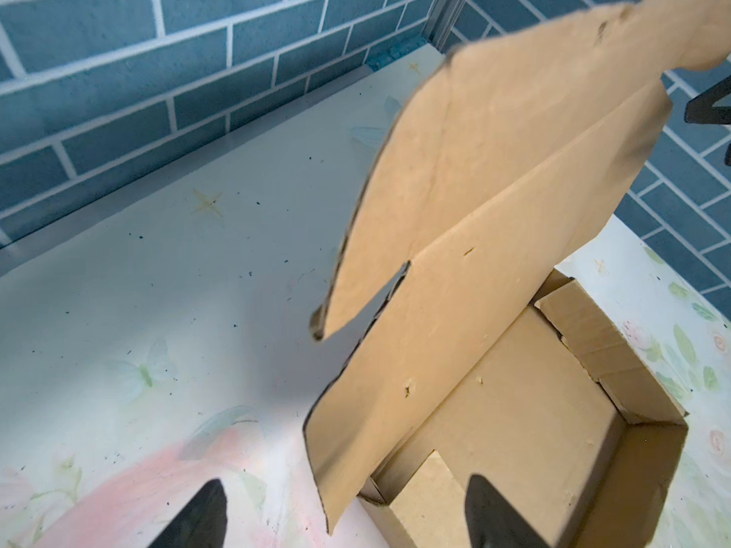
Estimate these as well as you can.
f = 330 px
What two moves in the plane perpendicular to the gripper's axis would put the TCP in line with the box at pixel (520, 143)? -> 51 mm to the right / 82 mm up
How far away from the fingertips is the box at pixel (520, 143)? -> around 104 mm
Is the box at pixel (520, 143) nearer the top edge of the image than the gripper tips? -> yes
